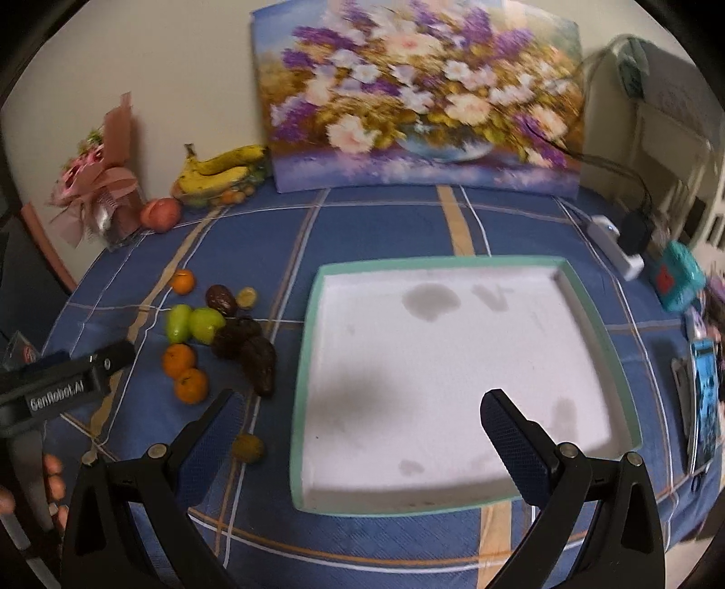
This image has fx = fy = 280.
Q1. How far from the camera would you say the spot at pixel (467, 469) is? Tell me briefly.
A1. The z-distance from the camera to the spot at pixel (467, 469) is 17.4 cm.

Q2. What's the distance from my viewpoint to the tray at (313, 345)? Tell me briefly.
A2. In camera coordinates, the tray at (313, 345) has a depth of 24.5 cm.

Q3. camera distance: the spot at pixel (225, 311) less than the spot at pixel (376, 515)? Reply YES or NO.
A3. NO.

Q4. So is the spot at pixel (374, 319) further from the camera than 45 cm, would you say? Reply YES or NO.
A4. NO.

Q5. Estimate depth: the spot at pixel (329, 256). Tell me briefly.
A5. The spot at pixel (329, 256) appears at a camera distance of 33.6 cm.

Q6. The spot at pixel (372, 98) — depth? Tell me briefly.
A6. The depth of the spot at pixel (372, 98) is 35.2 cm.

